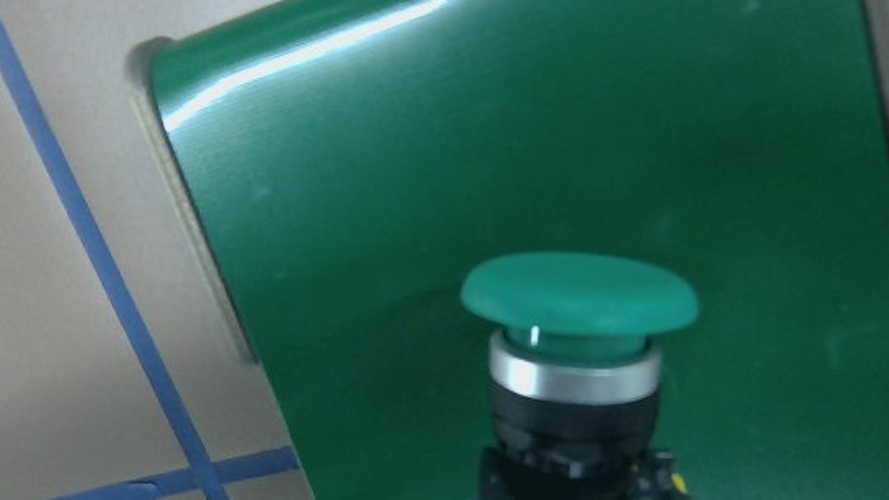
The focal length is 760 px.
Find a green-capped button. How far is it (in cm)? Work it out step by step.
Position in the image: (581, 307)
Opposite edges: (467, 307), (696, 307)
Size in the image = 696 − 467 = 229 px
True size ≈ 4.2 cm
Depth = focal length × true size / size in the image = 760 × 4.2 / 229 = 13.9 cm
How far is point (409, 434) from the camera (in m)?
0.18
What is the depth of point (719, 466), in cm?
17.1
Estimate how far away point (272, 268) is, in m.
0.18
